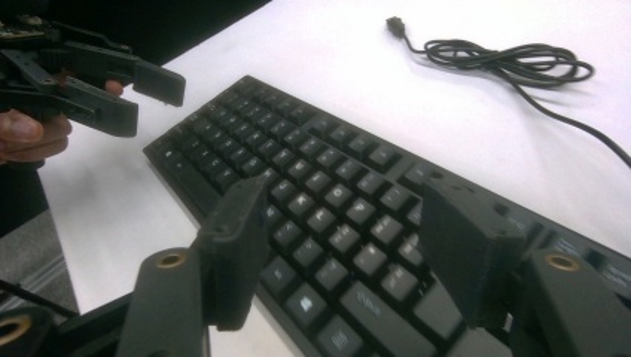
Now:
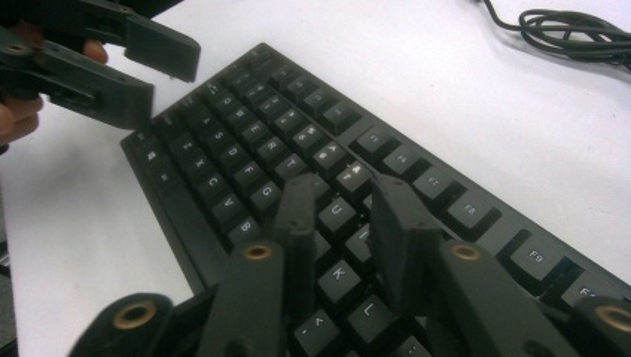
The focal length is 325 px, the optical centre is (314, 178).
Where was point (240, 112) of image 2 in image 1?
[232, 119]
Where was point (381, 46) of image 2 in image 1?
[334, 72]
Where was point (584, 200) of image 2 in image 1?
[461, 149]
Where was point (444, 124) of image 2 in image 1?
[375, 116]
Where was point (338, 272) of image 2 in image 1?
[301, 200]
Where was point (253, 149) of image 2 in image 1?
[243, 140]
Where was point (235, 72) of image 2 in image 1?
[228, 95]
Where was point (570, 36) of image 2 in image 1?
[457, 54]
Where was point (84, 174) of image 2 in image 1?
[113, 177]
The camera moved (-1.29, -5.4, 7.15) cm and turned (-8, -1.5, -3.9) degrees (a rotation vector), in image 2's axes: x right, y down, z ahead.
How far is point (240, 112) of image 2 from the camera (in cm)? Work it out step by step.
In image 1: (232, 119)
Lens distortion: small
With the camera's turn undone = (232, 119) rotated by (8, 1.5, 3.9) degrees = (244, 66)
Parallax in y = 66 − 112 = -46 px
Pixels from centre = 66 − 178 = -112 px
Depth = (focal length × move down − pixels from centre × move ahead) / parallax = (325 × (-5.4) − (-112) × 7.15) / (-46) = (-1755 − (-800.8)) / (-46) = -954.2 / (-46) = 20.7 cm
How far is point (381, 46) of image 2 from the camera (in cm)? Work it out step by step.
In image 1: (334, 72)
Lens distortion: small
With the camera's turn undone = (334, 72) rotated by (8, 1.5, 3.9) degrees = (353, 21)
Parallax in x = 353 − 381 = -28 px
Pixels from centre = 353 − 314 = 39 px
Depth = (focal length × move right − pixels from centre × move ahead) / parallax = (325 × (-1.29) − 39 × 7.15) / (-28) = (-419.25 − 278.85) / (-28) = -698.1 / (-28) = 24.9 cm
